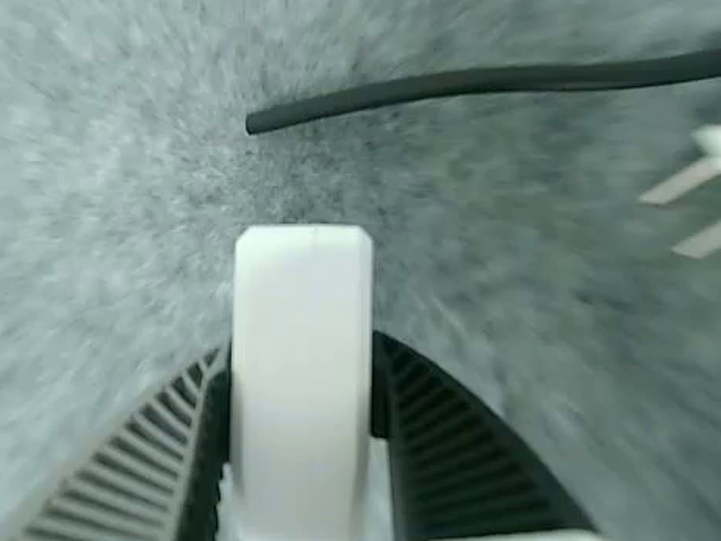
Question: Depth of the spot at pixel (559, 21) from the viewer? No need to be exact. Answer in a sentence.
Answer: Along the camera's viewing axis, the spot at pixel (559, 21) is 15 cm out.

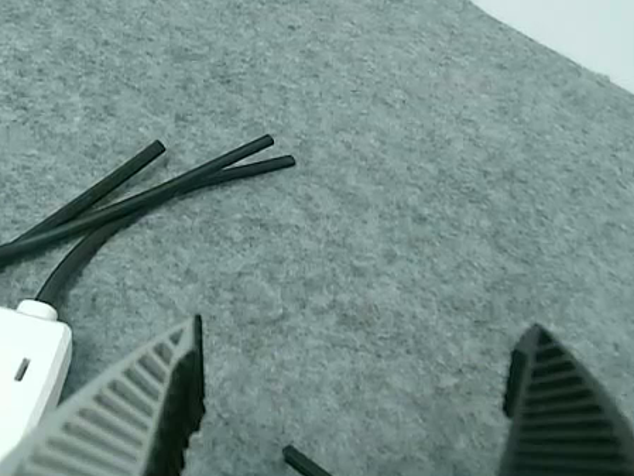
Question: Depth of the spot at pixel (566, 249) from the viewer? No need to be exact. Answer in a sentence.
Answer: Along the camera's viewing axis, the spot at pixel (566, 249) is 28 cm out.

